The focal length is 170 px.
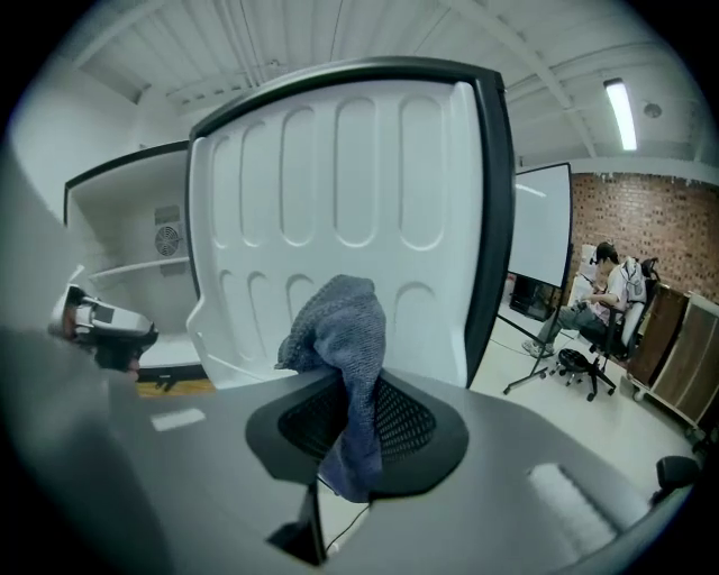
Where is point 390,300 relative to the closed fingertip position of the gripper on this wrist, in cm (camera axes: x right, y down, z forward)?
(3.3, -3.7, 5.9)

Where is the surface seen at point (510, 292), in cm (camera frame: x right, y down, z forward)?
(283.2, 16.3, 267.1)

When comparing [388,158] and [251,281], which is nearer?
[388,158]

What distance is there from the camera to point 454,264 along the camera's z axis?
5.41 inches

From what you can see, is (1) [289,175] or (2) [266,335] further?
(2) [266,335]

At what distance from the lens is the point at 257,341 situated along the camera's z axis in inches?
8.74

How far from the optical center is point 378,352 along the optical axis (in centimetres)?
9.0

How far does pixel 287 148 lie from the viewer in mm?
140

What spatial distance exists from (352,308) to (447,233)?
107mm

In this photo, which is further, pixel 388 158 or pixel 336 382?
pixel 388 158

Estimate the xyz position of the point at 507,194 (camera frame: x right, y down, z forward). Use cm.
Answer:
(11.8, -7.3, 10.5)

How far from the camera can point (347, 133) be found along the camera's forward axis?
0.13 meters

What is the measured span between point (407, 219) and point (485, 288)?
0.299 ft

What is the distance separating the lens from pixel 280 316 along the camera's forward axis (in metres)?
0.20

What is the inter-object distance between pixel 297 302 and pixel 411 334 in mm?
131

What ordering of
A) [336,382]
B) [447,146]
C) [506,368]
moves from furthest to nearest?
[506,368], [447,146], [336,382]

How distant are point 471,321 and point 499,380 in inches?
65.99

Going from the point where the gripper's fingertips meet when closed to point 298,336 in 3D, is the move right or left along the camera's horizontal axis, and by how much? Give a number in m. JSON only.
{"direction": "left", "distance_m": 0.033}

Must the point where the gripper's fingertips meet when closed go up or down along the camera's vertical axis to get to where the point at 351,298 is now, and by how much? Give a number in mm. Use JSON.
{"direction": "up", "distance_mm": 45}

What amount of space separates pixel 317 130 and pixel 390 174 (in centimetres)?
8.8

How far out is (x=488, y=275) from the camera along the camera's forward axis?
12.5 cm

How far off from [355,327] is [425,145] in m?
0.16

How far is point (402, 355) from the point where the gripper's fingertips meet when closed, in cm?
9.4

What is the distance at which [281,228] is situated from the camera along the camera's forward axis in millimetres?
166

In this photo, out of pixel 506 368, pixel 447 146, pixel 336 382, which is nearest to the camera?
pixel 336 382

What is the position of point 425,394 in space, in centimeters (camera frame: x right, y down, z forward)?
(2.8, 5.0, 6.7)

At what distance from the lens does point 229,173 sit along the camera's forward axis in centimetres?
15.7
